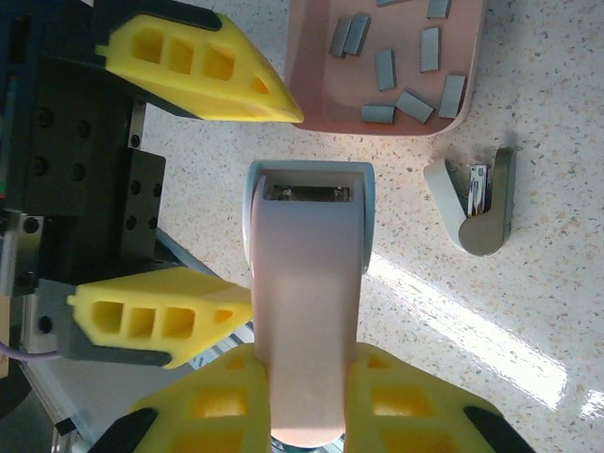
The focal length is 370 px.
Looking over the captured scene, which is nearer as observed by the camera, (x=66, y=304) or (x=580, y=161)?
(x=66, y=304)

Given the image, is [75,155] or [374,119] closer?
[75,155]

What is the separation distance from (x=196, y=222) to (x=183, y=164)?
0.067m

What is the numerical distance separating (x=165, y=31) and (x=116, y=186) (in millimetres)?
70

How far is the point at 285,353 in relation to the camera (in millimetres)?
77

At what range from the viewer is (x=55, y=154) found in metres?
0.124

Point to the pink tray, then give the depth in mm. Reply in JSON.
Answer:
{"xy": [316, 93], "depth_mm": 297}

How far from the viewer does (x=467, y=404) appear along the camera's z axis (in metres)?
0.063

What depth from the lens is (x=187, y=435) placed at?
5.7 cm

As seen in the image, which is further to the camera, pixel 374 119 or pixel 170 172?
pixel 170 172

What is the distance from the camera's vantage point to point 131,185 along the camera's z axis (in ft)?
0.537

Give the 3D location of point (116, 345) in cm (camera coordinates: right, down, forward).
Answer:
(-6.2, 3.8, 12.2)

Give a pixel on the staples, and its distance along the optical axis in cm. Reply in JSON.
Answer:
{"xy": [386, 69], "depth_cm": 26.5}

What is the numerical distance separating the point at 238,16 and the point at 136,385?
20.14 inches

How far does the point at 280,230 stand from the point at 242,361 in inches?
1.25

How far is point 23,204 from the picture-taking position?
0.383 feet

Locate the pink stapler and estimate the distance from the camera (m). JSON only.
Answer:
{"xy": [307, 283], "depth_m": 0.071}

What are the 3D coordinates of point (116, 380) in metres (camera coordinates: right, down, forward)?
(-0.297, 0.239, 0.581)

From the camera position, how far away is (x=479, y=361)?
0.260 metres

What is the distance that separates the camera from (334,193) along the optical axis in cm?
8.7
